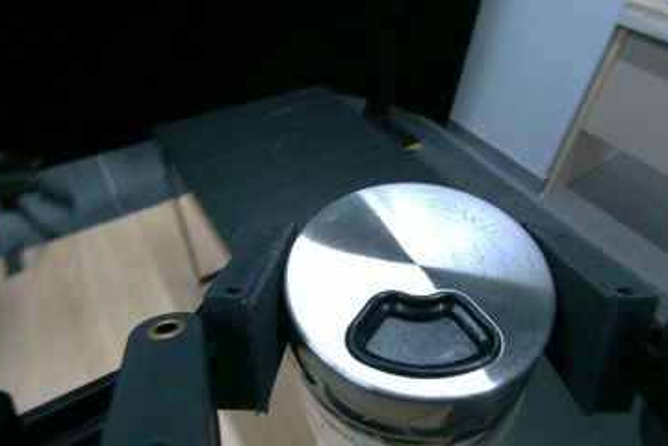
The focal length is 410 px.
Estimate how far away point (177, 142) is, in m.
0.369
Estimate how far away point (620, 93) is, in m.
1.207
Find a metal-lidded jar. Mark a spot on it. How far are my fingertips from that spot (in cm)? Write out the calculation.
Where the fingertips would meet: pixel (404, 246), depth ≈ 11.2 cm
Metal-lidded jar: pixel (420, 301), depth ≈ 7.9 cm
Ahead = object depth - fingertip depth = 7.9 - 11.2 = -3.3 cm
Right of the fingertips ≈ 0.1 cm
Down from the fingertips ≈ 0.9 cm
Straight-line distance = √(ahead² + right² + down²) = √((-3.3)² + 0.1² + 0.9²) = 3.4 cm
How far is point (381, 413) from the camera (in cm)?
7.1
